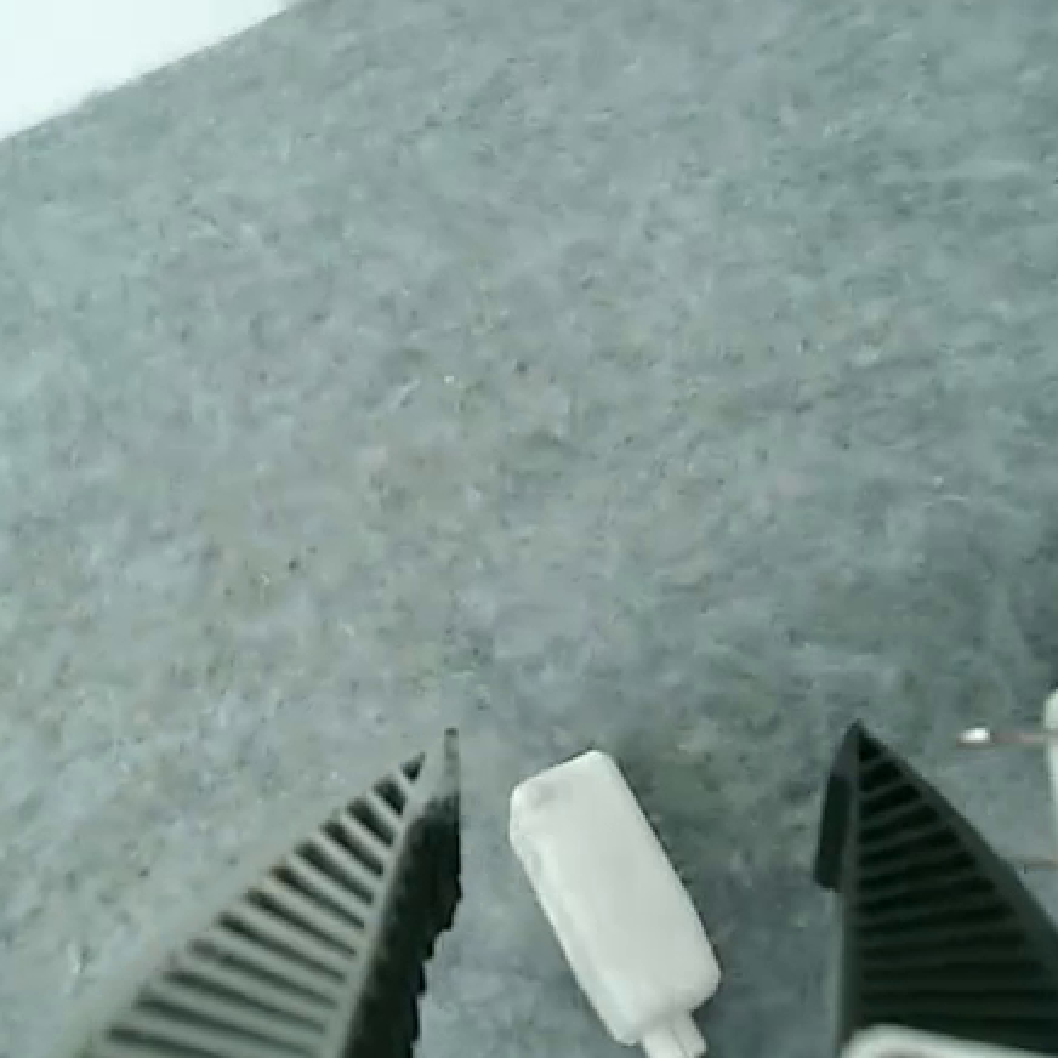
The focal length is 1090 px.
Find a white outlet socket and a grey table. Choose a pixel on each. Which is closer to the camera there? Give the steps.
White outlet socket: at (607, 913), depth ≈ 19.4 cm
Grey table: at (549, 367), depth ≈ 28.6 cm
Comparison: 19.4 < 28.6
Answer: white outlet socket
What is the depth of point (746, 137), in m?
0.306
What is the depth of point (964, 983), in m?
0.089
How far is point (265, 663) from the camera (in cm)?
26.7
